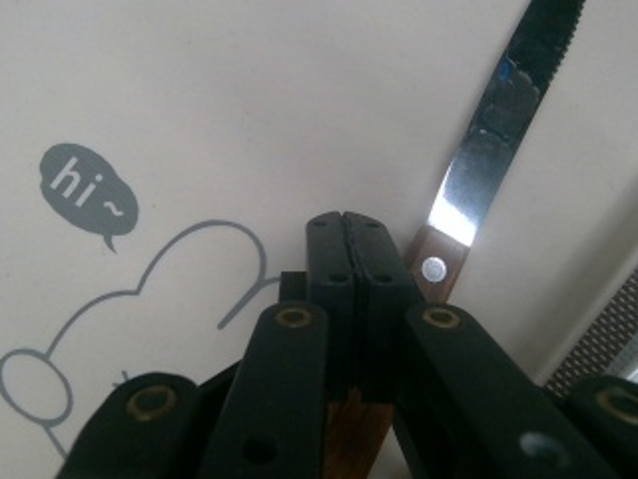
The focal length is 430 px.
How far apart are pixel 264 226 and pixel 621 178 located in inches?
3.74

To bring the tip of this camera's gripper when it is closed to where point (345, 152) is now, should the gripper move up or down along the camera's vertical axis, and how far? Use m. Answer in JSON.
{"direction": "up", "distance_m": 0.030}

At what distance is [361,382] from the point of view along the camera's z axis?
7.9 cm

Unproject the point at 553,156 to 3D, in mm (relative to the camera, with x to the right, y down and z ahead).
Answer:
(63, -22, 117)

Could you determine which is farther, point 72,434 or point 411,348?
point 72,434

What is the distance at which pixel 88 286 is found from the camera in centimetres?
10.9

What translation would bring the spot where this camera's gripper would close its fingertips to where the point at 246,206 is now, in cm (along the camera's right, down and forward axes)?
(-2.5, -1.5, 0.1)

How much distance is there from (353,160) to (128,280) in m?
0.07

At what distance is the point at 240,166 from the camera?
0.12 m

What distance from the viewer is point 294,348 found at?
0.06 m

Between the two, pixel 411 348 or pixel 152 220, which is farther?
pixel 152 220

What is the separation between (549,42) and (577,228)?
52 mm

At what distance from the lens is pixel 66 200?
0.369 ft

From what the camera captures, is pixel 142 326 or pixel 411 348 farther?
pixel 142 326

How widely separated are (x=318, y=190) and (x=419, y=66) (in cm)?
4.6

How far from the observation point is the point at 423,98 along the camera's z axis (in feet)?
0.39

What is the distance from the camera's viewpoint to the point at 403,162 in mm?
117

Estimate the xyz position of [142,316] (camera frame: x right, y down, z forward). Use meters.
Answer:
(-0.045, 0.019, 0.108)

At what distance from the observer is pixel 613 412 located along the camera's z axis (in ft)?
0.18

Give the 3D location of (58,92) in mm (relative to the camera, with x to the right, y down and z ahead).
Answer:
(-72, -41, 117)

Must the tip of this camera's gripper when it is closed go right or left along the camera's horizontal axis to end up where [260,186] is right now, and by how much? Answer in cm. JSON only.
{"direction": "left", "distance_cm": 2.1}

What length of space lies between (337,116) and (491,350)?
0.252ft

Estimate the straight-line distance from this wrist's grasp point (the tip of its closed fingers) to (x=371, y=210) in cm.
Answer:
1.6

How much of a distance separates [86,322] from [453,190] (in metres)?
0.10

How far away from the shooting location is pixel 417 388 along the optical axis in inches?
2.66
